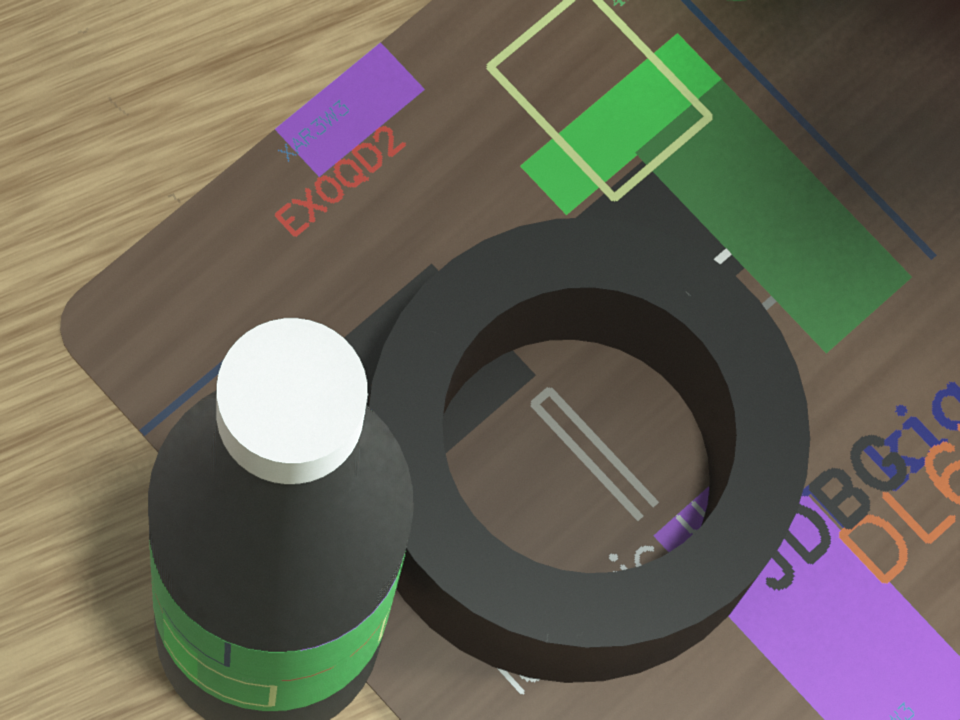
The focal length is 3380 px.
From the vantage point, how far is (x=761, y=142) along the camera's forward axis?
0.944m

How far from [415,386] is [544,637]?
7.3 centimetres

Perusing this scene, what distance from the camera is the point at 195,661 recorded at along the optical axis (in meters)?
0.820

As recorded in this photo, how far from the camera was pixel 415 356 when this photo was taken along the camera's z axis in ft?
2.848

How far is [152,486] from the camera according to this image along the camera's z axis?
29.85 inches

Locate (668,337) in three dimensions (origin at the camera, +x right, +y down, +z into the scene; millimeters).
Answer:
(50, -6, 893)

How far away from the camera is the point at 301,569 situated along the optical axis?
73.4 cm

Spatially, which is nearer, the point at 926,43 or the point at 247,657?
the point at 247,657

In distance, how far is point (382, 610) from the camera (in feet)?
2.611

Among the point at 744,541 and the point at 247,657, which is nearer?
the point at 247,657

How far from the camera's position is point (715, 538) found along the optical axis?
0.861 m

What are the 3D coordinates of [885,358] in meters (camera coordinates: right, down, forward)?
(0.112, 0.000, 0.929)

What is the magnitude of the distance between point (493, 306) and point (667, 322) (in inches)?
1.85

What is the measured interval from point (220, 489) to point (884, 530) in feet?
0.843

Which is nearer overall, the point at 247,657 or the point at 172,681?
the point at 247,657

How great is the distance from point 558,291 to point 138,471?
0.409 feet

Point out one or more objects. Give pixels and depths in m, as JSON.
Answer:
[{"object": "bottle", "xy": [277, 531], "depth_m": 0.721}]

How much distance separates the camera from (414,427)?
863 millimetres
